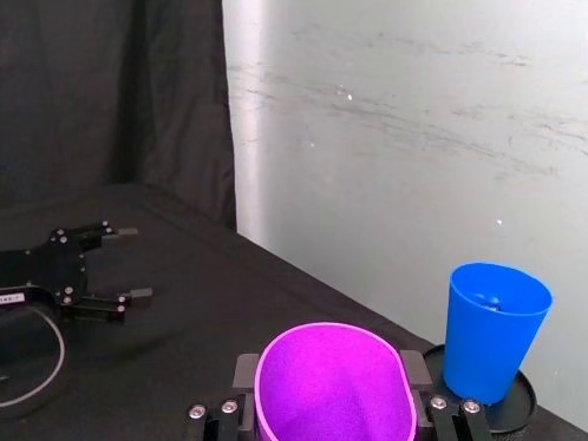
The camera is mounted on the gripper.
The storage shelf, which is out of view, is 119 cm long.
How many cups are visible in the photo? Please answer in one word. Two
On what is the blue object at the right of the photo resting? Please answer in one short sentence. The blue cup is resting on a round black dish.
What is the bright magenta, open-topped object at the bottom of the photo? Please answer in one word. Cup
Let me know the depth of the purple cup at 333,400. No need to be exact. 169 millimetres or so.
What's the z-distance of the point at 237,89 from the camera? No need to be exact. Depth: 1097 millimetres.
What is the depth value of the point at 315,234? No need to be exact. That's 1054 millimetres.
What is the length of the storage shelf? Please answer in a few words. 119 cm
